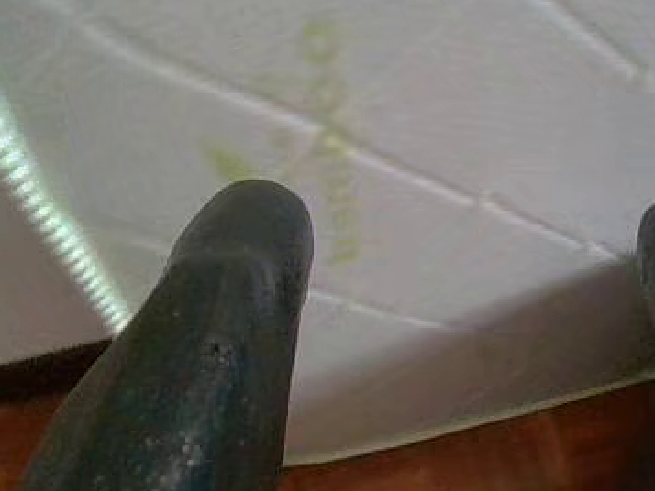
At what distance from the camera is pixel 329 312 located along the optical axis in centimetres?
45.3

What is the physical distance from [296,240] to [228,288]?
0.02m

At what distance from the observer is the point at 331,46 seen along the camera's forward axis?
271 millimetres

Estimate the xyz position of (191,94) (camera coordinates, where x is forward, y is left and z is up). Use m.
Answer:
(0.281, 0.049, 0.056)

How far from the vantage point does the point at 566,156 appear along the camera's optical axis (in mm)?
356

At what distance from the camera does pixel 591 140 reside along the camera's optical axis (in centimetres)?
34.8

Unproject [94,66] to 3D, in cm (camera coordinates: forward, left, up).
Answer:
(26.4, 7.9, 6.1)

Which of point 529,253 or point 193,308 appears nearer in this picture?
point 193,308

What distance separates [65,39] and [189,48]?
3.9cm

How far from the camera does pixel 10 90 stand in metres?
0.27

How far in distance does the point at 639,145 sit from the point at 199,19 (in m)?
0.23

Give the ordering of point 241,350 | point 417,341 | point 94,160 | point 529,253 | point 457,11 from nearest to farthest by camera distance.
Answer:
point 241,350
point 457,11
point 94,160
point 529,253
point 417,341

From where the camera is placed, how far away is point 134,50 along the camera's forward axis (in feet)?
0.85

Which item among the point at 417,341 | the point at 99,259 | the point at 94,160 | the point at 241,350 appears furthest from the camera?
the point at 417,341

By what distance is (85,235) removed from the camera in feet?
1.14

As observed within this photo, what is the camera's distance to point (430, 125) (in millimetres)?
318

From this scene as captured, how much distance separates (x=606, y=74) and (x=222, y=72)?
161 mm

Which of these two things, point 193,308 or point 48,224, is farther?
point 48,224

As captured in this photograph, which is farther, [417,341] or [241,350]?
[417,341]

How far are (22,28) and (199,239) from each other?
0.19m

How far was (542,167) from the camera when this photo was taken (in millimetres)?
361

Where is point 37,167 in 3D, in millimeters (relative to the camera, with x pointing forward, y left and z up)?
(304, 110, 31)

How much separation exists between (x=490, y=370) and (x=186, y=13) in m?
0.43
